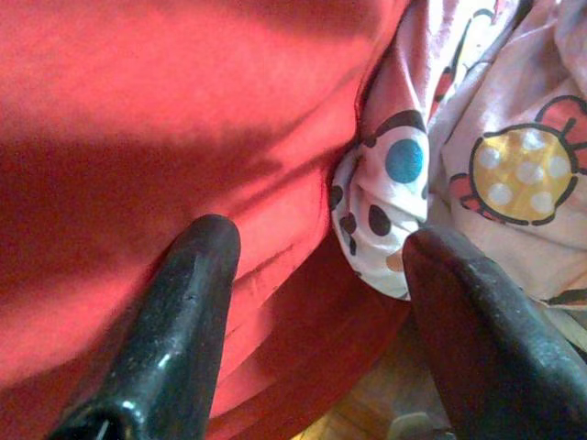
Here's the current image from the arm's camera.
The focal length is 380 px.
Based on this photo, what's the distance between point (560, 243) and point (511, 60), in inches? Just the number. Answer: 5.1
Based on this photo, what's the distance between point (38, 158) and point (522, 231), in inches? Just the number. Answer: 10.7
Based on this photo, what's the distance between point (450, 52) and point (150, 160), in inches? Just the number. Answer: 9.3
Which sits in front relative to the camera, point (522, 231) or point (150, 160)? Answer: point (150, 160)
